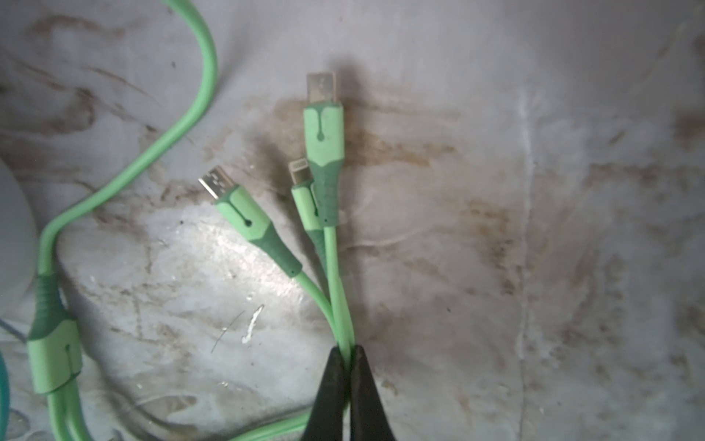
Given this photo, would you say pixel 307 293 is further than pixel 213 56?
Yes

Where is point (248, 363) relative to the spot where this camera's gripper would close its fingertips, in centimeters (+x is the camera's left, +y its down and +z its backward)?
(4.2, 0.5, -0.7)

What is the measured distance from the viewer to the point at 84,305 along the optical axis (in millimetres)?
100

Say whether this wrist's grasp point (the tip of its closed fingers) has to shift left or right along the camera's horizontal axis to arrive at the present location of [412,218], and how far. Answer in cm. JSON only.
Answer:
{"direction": "right", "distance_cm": 2.1}

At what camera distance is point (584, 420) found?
0.097m

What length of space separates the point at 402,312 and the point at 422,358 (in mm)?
20

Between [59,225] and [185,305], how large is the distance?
0.052 meters

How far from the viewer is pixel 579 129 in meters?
0.071

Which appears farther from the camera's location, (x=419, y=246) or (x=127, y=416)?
(x=127, y=416)

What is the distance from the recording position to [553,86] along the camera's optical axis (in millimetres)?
69

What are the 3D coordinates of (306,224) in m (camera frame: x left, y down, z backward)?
(0.013, 0.002, -0.077)

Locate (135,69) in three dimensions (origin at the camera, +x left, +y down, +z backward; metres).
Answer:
(0.065, -0.043, -0.076)

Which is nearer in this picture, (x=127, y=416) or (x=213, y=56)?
(x=213, y=56)

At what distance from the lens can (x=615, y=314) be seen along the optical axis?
8.5cm

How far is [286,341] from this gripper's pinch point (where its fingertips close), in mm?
25

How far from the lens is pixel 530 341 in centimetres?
9.0

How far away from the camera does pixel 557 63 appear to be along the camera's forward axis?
0.221 ft

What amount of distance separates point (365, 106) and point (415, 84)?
15mm

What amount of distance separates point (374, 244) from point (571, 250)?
2.51 inches

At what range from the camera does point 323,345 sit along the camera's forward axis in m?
0.097

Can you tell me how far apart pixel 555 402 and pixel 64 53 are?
20.4cm

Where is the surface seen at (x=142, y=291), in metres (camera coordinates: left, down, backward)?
(0.080, 0.026, -0.097)

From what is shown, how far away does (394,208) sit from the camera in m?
0.081

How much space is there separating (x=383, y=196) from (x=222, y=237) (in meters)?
0.058

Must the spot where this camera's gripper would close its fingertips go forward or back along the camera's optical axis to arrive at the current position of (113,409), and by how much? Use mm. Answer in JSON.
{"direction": "forward", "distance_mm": 20}
